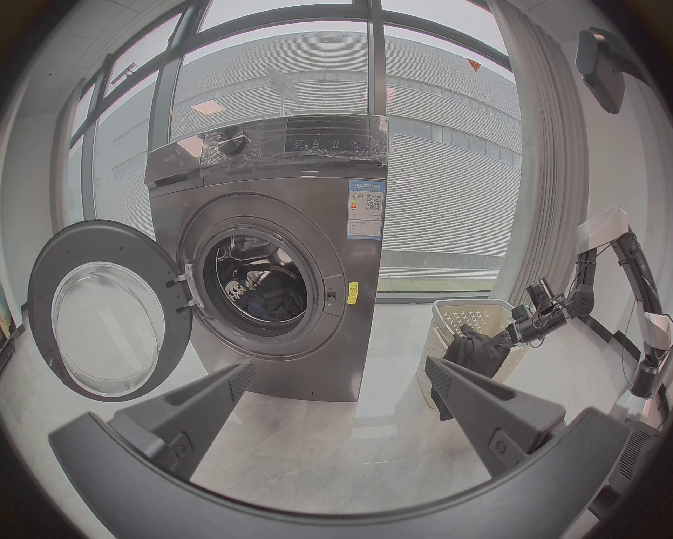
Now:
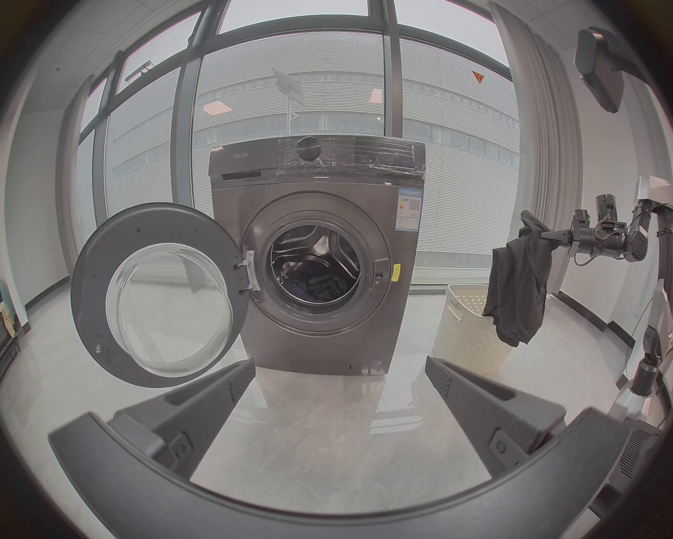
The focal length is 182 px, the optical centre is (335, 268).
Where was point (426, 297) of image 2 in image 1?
[417, 306]
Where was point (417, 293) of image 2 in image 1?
[409, 302]
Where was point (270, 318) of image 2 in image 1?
[219, 336]
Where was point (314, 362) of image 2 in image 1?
[274, 384]
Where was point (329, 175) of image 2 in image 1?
[257, 171]
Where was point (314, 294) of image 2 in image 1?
[269, 311]
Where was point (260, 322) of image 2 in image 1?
[211, 340]
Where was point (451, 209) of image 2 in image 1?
[445, 208]
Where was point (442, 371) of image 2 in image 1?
on the gripper
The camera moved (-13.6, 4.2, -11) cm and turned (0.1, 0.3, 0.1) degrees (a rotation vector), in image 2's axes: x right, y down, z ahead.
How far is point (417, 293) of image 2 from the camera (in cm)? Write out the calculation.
Same point in image 1: (409, 302)
Lens distortion: small
Without the rotation = (409, 302) rotated by (-0.1, -0.3, -0.1) degrees = (408, 302)
Shift in x = 408 − 417 = -9 px, too small to triangulate
Depth ≈ 134.0 cm
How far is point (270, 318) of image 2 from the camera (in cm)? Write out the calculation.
Same point in image 1: (219, 336)
Lens distortion: too large to triangulate
Depth ≈ 58.6 cm
